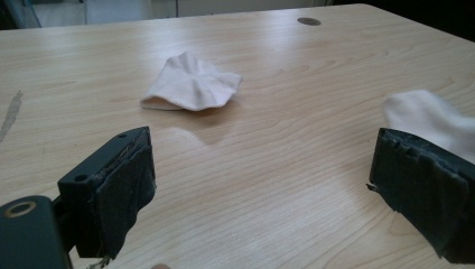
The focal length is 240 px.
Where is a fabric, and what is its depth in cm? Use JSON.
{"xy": [191, 86], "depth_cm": 24.8}
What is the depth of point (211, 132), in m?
0.229
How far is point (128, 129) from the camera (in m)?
0.225
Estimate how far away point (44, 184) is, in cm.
17.6
